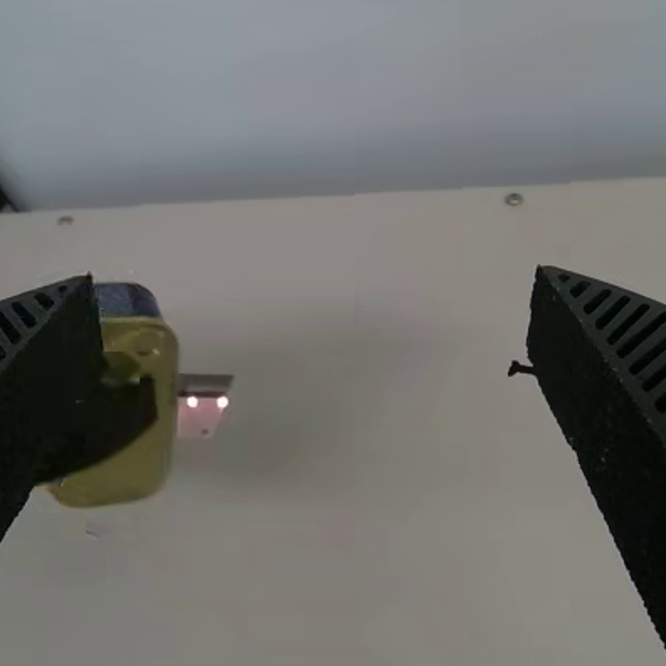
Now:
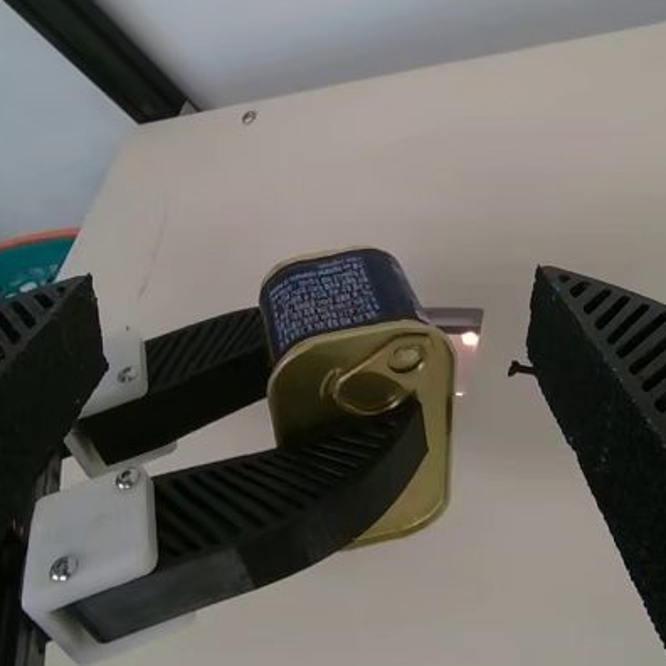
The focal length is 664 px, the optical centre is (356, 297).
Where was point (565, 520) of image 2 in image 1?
[271, 524]
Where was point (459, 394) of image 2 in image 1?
[206, 437]
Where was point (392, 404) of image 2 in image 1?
[134, 380]
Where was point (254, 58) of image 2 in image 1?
[78, 174]
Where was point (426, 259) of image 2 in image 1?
[195, 339]
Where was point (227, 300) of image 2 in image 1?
hidden
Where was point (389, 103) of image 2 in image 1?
[186, 223]
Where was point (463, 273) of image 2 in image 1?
[222, 350]
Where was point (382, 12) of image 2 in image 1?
[190, 156]
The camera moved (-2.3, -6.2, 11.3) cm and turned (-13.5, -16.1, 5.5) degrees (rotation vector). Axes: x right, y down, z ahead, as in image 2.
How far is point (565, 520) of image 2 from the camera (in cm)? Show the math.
In image 1: (271, 524)
Lens distortion: small
With the camera's turn undone = (271, 524) rotated by (13.5, 16.1, -5.5) degrees = (473, 358)
Disparity in y = 358 - 520 = -162 px
Pixels from centre = 358 - 297 = 61 px
Depth = (focal length · move down - pixels from centre · move ahead) / disparity = (664 · (-6.2) - 61 · 11.3) / (-162) = (-4116.8 - 689.3) / (-162) = -4806.1 / (-162) = 29.7 cm
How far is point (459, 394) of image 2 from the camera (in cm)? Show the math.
In image 1: (206, 437)
Lens distortion: small
With the camera's turn undone = (206, 437) rotated by (13.5, 16.1, -5.5) degrees = (403, 281)
Disparity in y = 281 - 394 = -113 px
Pixels from centre = 281 - 297 = -16 px
Depth = (focal length · move down - pixels from centre · move ahead) / disparity = (664 · (-6.2) - (-16) · 11.3) / (-113) = (-4116.8 - (-180.8)) / (-113) = -3936 / (-113) = 34.8 cm
